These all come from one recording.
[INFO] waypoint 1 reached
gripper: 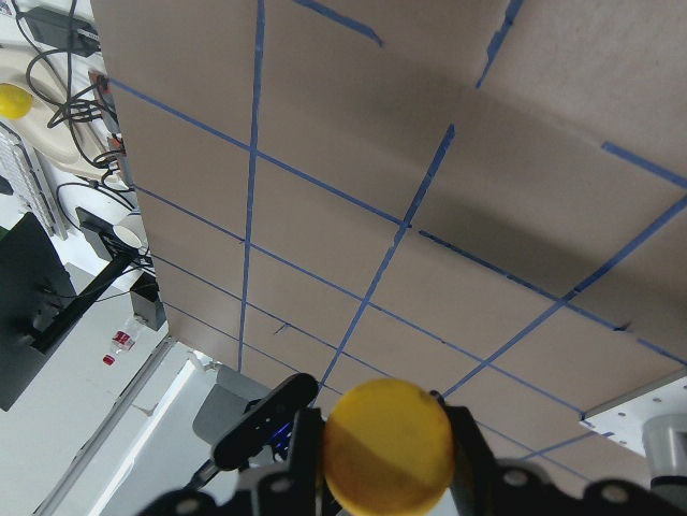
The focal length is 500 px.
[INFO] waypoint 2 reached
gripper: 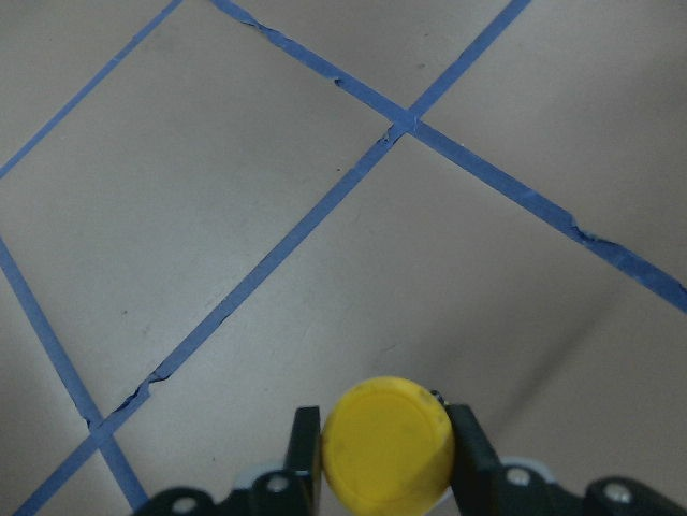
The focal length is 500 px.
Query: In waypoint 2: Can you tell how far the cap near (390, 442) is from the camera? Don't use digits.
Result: Fourteen centimetres.
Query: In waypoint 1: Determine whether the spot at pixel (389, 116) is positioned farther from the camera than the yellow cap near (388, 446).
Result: Yes.
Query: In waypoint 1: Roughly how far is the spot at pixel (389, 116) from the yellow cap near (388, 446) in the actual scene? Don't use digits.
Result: Forty-eight centimetres.
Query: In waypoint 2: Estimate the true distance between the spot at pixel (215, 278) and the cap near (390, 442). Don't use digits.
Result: Seventeen centimetres.
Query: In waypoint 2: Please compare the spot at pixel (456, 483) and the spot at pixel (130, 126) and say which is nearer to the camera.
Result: The spot at pixel (456, 483).
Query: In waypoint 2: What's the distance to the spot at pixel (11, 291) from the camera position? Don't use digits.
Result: Thirty-four centimetres.
